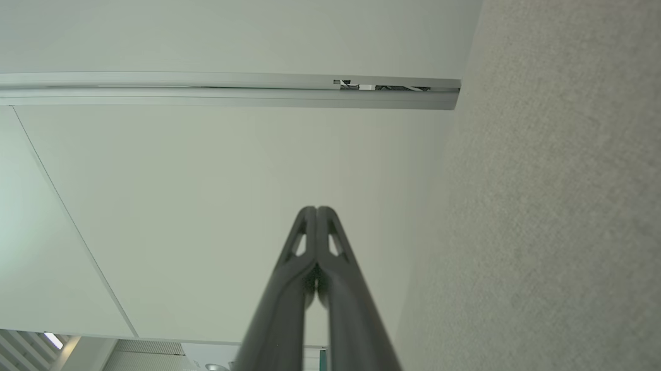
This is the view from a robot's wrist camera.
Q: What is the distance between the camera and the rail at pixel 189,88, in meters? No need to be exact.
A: About 0.67 m
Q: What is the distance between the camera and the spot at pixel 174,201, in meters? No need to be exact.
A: About 0.83 m
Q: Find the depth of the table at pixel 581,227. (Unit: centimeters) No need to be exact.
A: About 17 cm
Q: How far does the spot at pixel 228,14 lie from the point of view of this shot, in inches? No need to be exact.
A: About 23 in
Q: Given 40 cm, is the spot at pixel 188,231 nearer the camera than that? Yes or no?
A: No
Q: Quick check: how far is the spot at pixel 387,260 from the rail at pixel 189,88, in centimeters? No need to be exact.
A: About 69 cm
